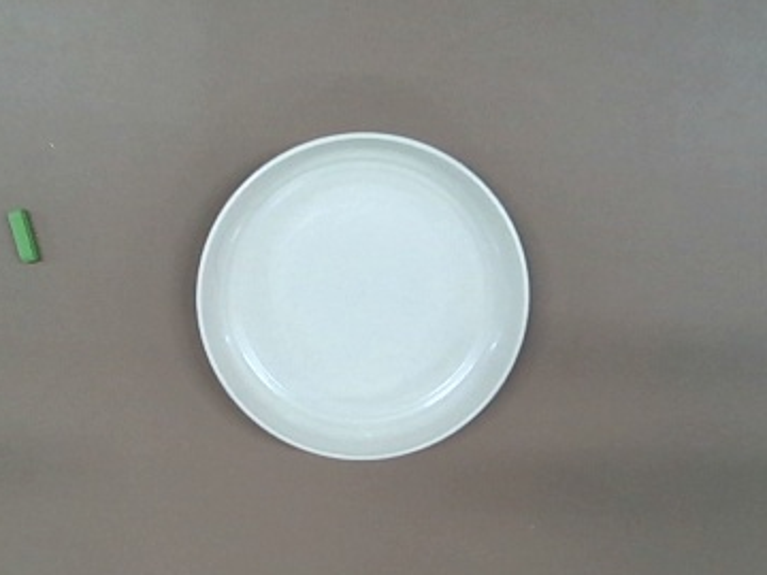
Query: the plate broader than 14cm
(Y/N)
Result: Y.
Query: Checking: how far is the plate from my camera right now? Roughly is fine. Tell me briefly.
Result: From the viewpoint of this photo, the plate is 51cm away.
